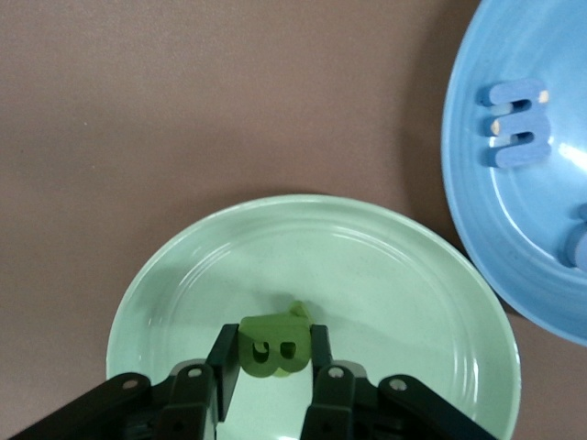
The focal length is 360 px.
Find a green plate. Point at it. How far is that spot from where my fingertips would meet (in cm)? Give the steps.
Where the fingertips would meet: pixel (274, 358), depth ≈ 16.4 cm
Green plate: pixel (404, 306), depth ≈ 18.1 cm
Forward = object depth - fingertip depth = 18.1 - 16.4 = 1.7 cm
Right of the fingertips ≈ 6.6 cm
Down from the fingertips ≈ -2.0 cm
Straight-line distance = sqrt(forward^2 + right^2 + down^2) = sqrt(1.7^2 + 6.6^2 + (-2.0)^2) = 7.1 cm
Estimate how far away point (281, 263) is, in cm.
18.0
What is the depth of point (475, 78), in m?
0.148
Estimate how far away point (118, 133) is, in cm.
17.5
